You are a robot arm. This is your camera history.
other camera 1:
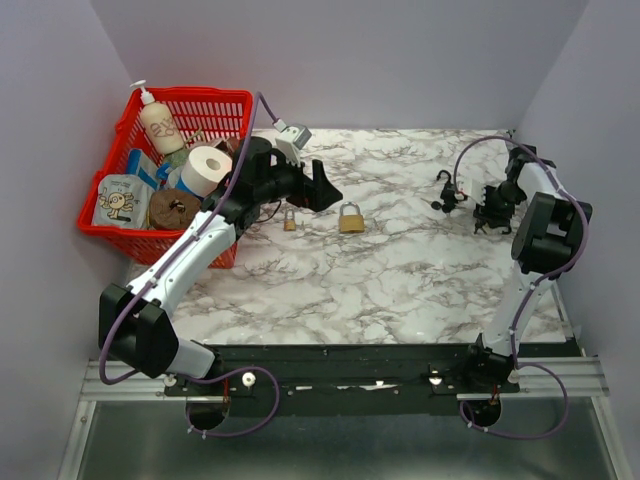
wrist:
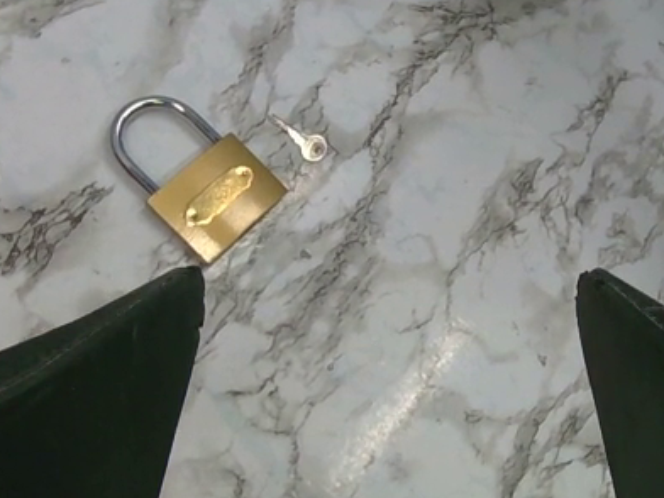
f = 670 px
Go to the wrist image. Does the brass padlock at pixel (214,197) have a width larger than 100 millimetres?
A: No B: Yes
A
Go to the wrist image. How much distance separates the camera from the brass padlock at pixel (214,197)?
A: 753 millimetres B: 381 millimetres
B
